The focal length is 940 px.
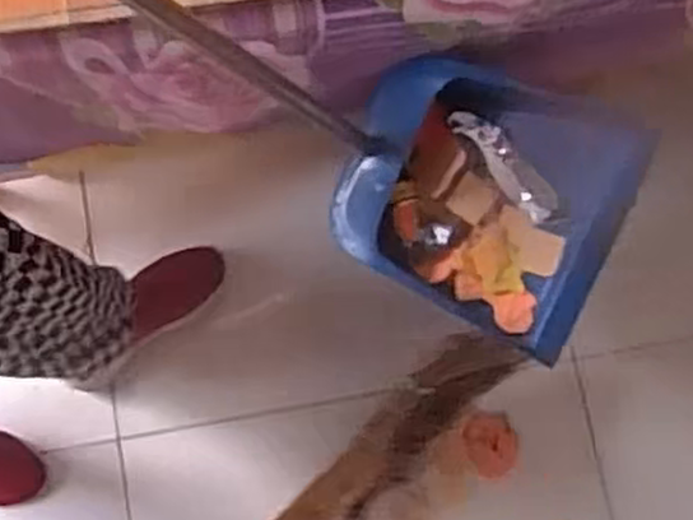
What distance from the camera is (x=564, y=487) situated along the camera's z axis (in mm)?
1239

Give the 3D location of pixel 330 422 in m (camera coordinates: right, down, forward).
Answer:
(-0.021, 0.210, 1.213)

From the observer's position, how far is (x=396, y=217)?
0.973m

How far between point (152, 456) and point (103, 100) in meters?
0.533

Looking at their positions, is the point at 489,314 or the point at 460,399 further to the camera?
the point at 460,399

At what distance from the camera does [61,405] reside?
3.938 ft

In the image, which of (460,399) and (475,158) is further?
(460,399)

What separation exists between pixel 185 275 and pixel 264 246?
0.131 metres

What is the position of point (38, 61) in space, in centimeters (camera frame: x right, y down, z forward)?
(-25.7, -16.5, 77.3)

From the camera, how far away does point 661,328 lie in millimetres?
1283

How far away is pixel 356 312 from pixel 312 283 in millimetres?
71

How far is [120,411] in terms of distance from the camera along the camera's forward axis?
3.987ft

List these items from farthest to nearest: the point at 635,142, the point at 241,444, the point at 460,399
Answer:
the point at 241,444
the point at 460,399
the point at 635,142

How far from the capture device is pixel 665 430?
1.279 metres

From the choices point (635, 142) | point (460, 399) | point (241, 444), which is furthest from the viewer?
point (241, 444)

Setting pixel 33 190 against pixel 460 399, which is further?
pixel 33 190

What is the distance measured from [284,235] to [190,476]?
33.9cm

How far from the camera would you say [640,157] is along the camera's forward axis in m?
0.928

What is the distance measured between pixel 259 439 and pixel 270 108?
1.572ft

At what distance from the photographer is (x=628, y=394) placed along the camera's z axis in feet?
4.162

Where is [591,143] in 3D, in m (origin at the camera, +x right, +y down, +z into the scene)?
(0.243, -0.116, 0.944)

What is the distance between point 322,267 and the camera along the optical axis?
1258mm

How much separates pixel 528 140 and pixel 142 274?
516 millimetres
